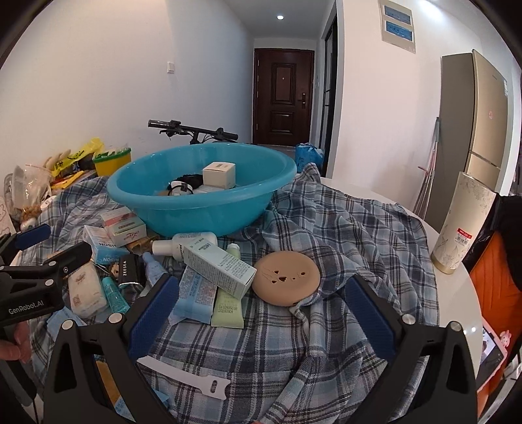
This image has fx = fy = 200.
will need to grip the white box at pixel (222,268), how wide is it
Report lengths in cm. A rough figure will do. 4
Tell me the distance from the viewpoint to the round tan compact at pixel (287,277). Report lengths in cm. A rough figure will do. 22
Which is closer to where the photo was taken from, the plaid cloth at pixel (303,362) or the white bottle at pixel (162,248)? plaid cloth
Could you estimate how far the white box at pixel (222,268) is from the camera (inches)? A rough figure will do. 8
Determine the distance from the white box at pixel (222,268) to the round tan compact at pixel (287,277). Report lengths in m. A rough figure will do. 0.08
